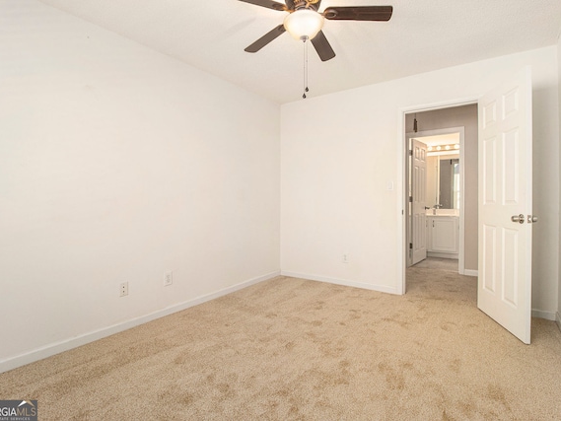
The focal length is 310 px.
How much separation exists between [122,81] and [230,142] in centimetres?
131

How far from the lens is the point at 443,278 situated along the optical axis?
4219 mm

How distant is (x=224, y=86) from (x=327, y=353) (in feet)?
9.87

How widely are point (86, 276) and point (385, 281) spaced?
3.03 meters

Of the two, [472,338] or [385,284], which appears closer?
[472,338]

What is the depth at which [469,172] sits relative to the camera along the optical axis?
14.3ft

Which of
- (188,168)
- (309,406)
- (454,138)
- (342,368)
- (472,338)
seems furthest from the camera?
(454,138)

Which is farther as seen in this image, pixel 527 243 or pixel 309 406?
pixel 527 243

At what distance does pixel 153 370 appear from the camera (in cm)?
202

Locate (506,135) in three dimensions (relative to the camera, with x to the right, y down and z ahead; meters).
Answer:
(1.88, -0.62, 2.49)

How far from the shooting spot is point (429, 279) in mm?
4191

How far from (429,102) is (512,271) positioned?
1920 mm

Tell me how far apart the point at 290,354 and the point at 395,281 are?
74.3 inches

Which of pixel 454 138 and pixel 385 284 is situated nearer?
pixel 385 284

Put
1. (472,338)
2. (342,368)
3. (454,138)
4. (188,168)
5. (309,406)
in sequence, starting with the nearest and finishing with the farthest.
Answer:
1. (309,406)
2. (342,368)
3. (472,338)
4. (188,168)
5. (454,138)

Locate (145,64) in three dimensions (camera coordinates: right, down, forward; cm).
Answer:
(-122, -132, 282)

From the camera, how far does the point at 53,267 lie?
227cm

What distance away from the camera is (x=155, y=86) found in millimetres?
2901

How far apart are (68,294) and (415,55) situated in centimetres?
362

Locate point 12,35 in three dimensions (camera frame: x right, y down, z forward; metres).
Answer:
(-1.75, -1.14, 2.07)

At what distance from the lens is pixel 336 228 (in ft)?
13.3

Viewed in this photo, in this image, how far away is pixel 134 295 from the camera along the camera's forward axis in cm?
276

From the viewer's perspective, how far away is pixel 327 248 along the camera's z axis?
13.5 ft
